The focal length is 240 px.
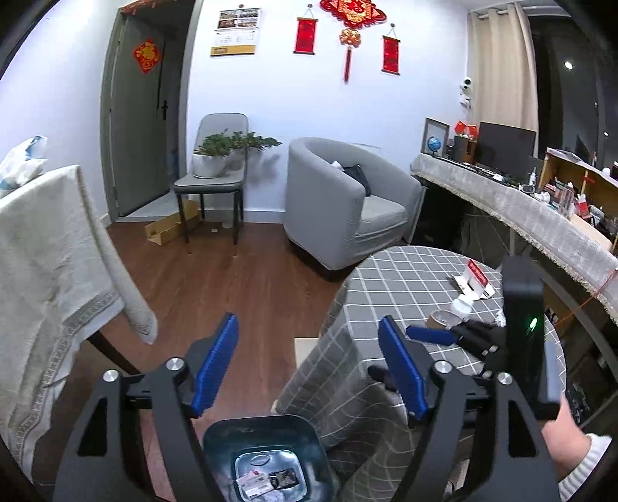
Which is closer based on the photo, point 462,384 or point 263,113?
point 462,384

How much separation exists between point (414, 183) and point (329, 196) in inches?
24.97

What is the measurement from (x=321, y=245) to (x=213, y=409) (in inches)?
34.26

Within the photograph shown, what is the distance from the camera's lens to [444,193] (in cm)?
151.8

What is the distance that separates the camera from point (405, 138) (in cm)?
155.1

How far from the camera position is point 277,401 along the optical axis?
495 millimetres

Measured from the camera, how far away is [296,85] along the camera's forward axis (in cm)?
130.8

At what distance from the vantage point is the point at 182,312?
3.063 feet

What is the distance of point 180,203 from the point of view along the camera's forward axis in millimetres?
1219

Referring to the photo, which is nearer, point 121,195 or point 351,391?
point 351,391

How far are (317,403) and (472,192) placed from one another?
131.2 cm

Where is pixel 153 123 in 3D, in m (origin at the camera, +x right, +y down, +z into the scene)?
(-1.590, -1.360, 1.787)

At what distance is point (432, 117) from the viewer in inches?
57.33

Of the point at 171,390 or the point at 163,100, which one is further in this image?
the point at 163,100

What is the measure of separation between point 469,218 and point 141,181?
3.046m

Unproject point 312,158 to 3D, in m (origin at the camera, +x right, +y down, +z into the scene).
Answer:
(0.027, -0.460, 1.064)

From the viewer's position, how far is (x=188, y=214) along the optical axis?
158.2 cm

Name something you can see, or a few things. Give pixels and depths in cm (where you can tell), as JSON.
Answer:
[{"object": "dark wrapper", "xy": [284, 479]}, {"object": "wooden floor", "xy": [231, 285], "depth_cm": 113.8}, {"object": "checked round desk", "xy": [417, 278], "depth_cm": 41.4}]
